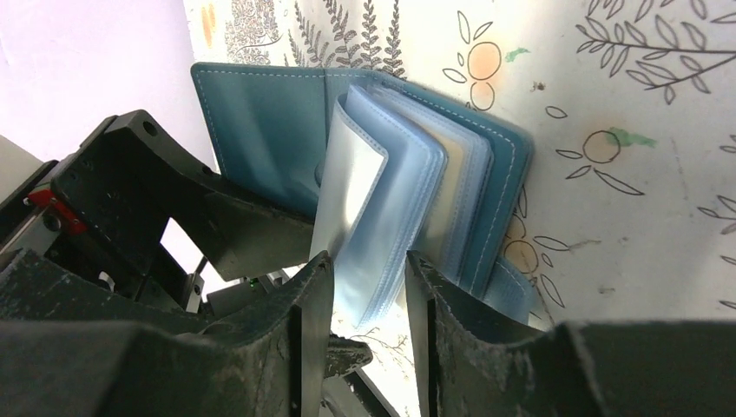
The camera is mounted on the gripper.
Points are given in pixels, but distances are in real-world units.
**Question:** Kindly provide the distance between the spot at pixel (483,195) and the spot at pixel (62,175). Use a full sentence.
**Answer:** A string stretched from the spot at pixel (483,195) to the spot at pixel (62,175) would measure 14.5 cm.

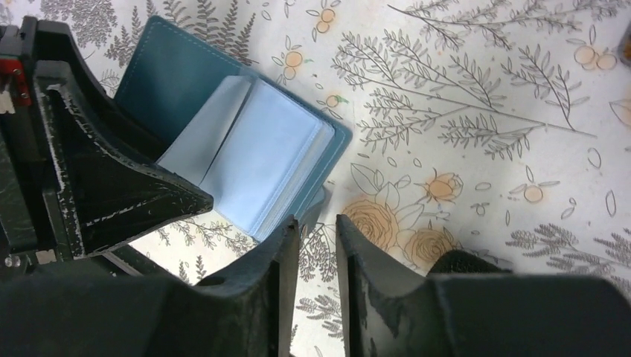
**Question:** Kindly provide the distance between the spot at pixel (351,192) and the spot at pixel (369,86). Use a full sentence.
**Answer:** A string stretched from the spot at pixel (351,192) to the spot at pixel (369,86) would measure 7.0 cm.

